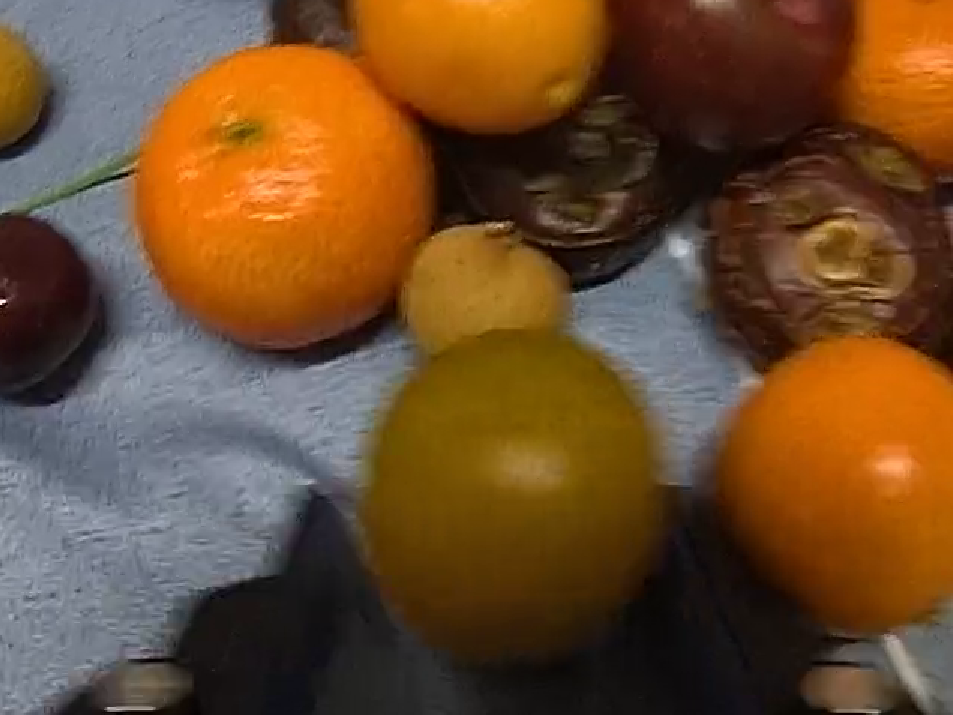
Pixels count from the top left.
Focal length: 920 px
- Seen from in front of a backlit sign showing this photo, does the small tan fruit at (470, 281) appear to the right or left of the orange at (278, 179)?
= right
- If the camera panned right, would the orange at (278, 179)'s distance from the centre of the view grow?
= yes
